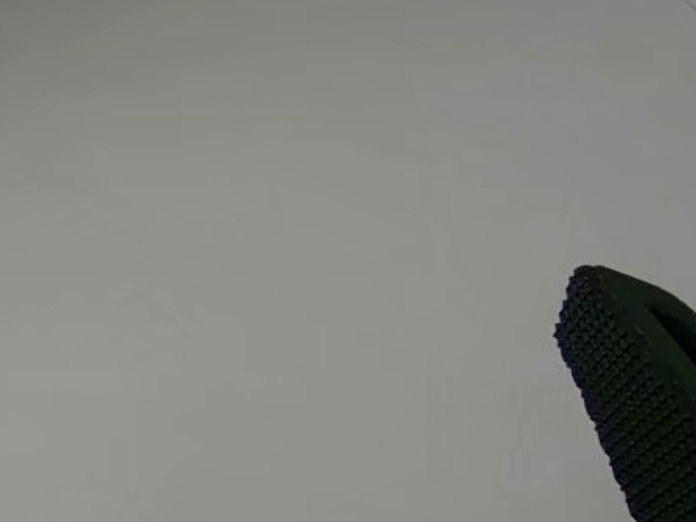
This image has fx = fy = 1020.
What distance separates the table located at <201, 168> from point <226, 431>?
approximately 145 millimeters
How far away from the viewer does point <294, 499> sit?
approximately 291 millimeters
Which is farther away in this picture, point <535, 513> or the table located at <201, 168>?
the table located at <201, 168>
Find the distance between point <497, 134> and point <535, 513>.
approximately 201 millimeters
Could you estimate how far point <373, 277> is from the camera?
approximately 373 millimeters
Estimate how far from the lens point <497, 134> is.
approximately 455 millimeters
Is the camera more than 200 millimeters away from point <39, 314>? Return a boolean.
true
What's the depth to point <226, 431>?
approximately 309 millimeters
